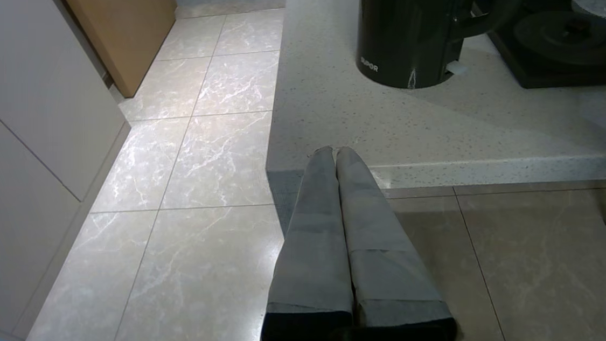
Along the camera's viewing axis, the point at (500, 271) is 117.4 cm out.
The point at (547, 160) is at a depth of 36.3 cm.
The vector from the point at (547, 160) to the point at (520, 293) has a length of 97.1 cm.
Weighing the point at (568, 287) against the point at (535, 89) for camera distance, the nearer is the point at (535, 89).
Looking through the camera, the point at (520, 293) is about 111.9 cm away.
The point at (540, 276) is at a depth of 114.8 cm.
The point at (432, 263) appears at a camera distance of 121.6 cm.
